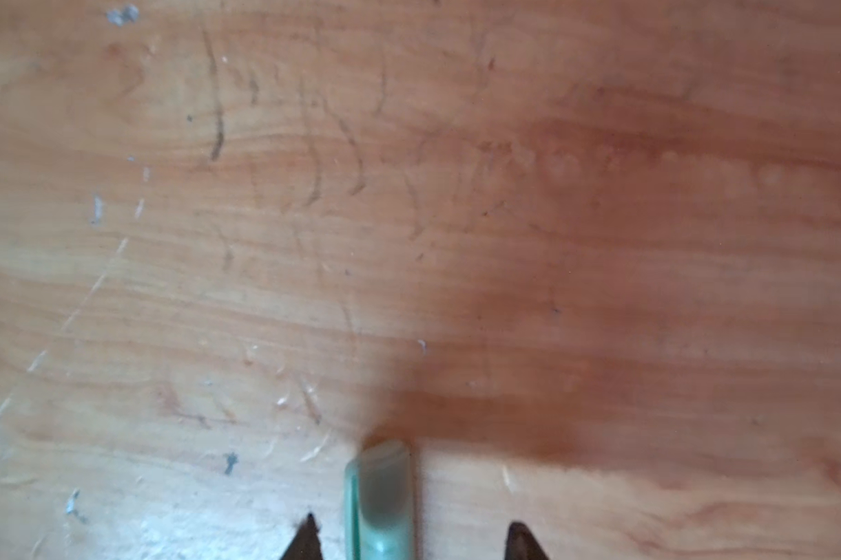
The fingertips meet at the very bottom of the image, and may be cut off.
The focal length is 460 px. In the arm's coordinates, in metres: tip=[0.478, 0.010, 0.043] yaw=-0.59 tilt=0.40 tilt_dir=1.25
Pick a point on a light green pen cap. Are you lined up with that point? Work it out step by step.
Light green pen cap: at (388, 468)
Where the gripper would land: (411, 525)
Error right in the picture ≈ -0.007 m
Error up in the picture ≈ 0.010 m
Picture right, in the arm's axes = (cos(yaw), sin(yaw)) = (cos(-0.59), sin(-0.59)) = (0.831, -0.556)
Picture up, in the arm's axes = (-sin(yaw), cos(yaw)) = (0.556, 0.831)
Move = error right · picture right + error up · picture up = -0.007 · (0.831, -0.556) + 0.010 · (0.556, 0.831) = (0.000, 0.012) m
Target = tip + move = (0.478, 0.010) + (0.000, 0.012) = (0.478, 0.022) m
Distance to move = √(0.000² + 0.012²) = 0.012 m
Lined up (within 0.02 m)? 0.012 < 0.02, so yes
